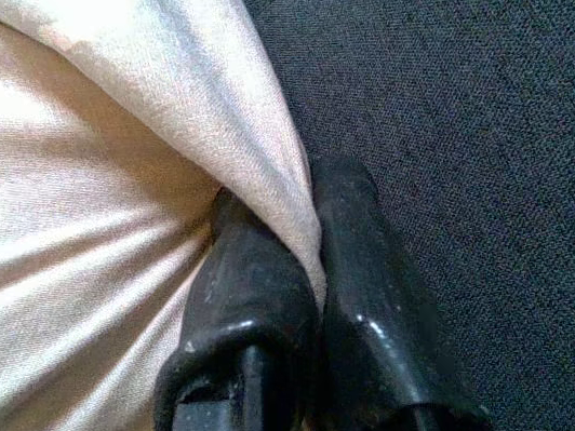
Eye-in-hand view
How far away does the surface at <162, 332> sit from the point where this was shot? Reply in plain English.
The camera sees the surface at <162, 332> at a depth of 0.072 m.

Distance from the surface at <36, 250> to the surface at <124, 280>? Reply in plain English.
The distance of the surface at <124, 280> from the surface at <36, 250> is about 0.015 m.

Give me the depth of the surface at <90, 330>. Reply in plain English.
The photo places the surface at <90, 330> at a depth of 0.068 m.

Distance of the surface at <139, 173> from the lens? Reply in plain English.
The camera's distance to the surface at <139, 173> comes out to 0.076 m.

what depth is the surface at <490, 31> at
Reply in plain English.
The z-distance from the camera to the surface at <490, 31> is 0.098 m.

How far away from the viewer does the surface at <242, 179> sit? Reply in plain English.
Along the camera's viewing axis, the surface at <242, 179> is 0.062 m out.

For this image, determine the depth of the surface at <36, 250>. Reply in plain English.
The distance between the lens and the surface at <36, 250> is 0.069 m.

